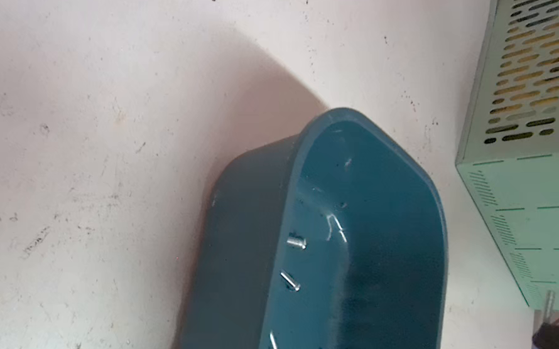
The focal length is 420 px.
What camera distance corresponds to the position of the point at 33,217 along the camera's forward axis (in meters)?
0.152

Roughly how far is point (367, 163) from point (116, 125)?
14.4 cm

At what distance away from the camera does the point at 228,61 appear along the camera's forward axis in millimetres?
253

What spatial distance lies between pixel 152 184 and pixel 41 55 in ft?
0.239

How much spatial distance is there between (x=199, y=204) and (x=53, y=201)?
0.270ft

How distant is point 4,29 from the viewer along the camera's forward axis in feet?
0.500

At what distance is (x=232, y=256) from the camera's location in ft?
0.650

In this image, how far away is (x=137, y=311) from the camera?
7.34 inches

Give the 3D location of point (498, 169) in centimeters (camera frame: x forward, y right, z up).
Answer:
(49.6, 20.3, -0.2)

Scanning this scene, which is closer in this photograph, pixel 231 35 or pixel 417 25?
pixel 231 35

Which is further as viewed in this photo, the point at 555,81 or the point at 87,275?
the point at 555,81

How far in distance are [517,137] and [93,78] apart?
17.07 inches

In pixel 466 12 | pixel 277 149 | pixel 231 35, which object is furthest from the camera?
pixel 466 12

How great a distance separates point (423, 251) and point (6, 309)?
256mm

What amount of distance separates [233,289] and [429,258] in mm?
162

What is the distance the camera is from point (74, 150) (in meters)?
0.170

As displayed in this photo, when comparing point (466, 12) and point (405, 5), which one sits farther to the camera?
point (466, 12)

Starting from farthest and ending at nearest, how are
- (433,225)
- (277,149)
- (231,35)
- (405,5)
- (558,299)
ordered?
1. (558,299)
2. (405,5)
3. (433,225)
4. (231,35)
5. (277,149)

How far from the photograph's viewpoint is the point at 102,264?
0.571 ft

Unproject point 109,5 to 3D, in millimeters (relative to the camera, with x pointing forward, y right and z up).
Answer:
(193, -78, 73)

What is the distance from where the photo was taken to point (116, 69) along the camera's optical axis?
0.192 metres

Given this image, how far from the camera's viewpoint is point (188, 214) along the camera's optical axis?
0.217 m

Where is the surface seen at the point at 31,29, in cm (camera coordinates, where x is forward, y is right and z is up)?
(16.1, -10.1, 5.7)
